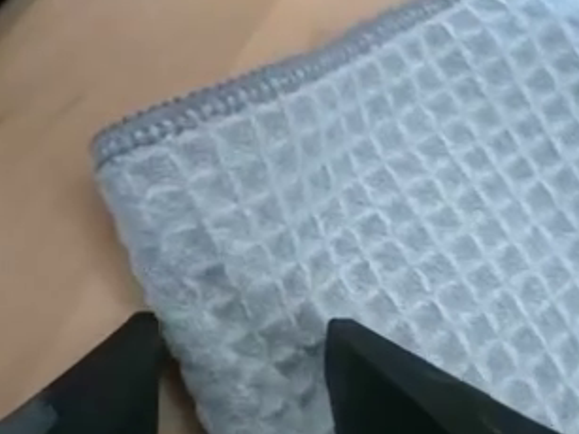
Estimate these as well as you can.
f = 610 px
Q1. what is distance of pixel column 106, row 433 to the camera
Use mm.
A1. 67 mm

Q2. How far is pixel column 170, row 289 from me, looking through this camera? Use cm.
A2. 10.3 cm

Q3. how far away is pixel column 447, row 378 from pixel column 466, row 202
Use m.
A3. 0.055 m

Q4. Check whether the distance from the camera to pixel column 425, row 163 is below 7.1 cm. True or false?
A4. false

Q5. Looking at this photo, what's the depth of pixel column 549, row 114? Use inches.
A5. 5.6 in

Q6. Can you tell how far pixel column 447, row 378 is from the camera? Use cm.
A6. 8.3 cm

